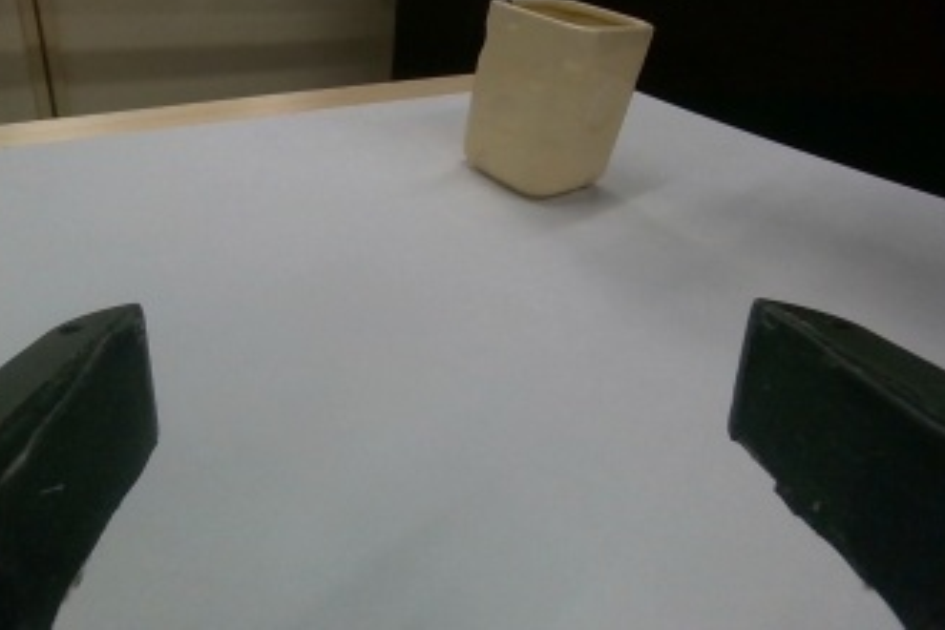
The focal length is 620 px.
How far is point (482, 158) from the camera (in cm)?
41.7
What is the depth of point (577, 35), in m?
0.345
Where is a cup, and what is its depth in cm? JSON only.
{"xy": [565, 50], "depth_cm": 35.1}
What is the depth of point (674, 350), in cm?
28.7
